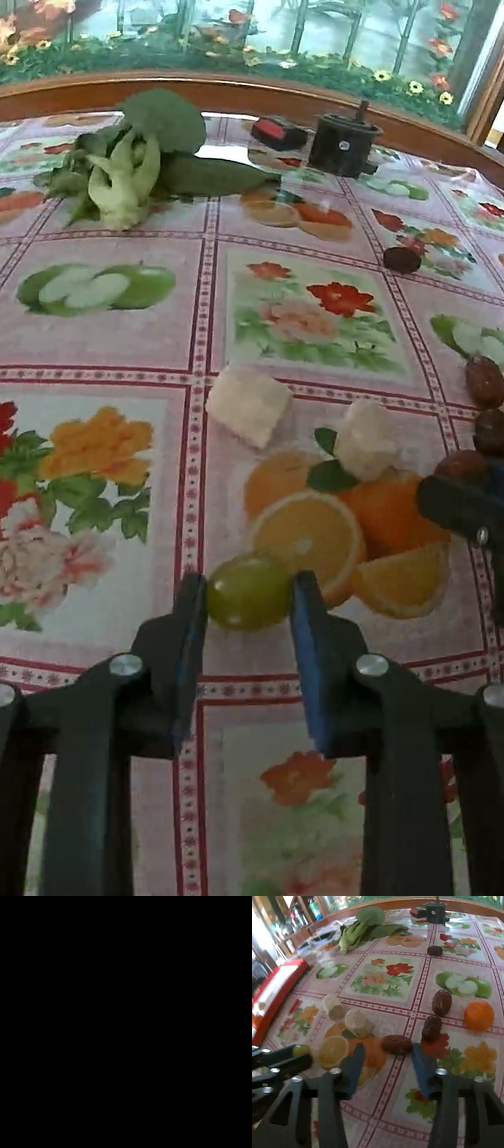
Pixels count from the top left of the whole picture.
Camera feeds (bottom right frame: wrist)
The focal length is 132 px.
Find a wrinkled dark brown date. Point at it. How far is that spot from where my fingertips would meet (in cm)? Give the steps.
Where the fingertips would meet: pixel (387, 1049), depth: about 12.9 cm
Wrinkled dark brown date: pixel (396, 1044), depth: about 11.7 cm
Ahead = object depth - fingertip depth = 11.7 - 12.9 = -1.2 cm
Right of the fingertips: about 0.8 cm
Down from the fingertips: about -0.8 cm
Distance = sqrt(ahead^2 + right^2 + down^2) = sqrt((-1.2)^2 + 0.8^2 + (-0.8)^2) = 1.6 cm
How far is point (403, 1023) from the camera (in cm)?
14.4
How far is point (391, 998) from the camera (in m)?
0.17
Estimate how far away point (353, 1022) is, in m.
0.13
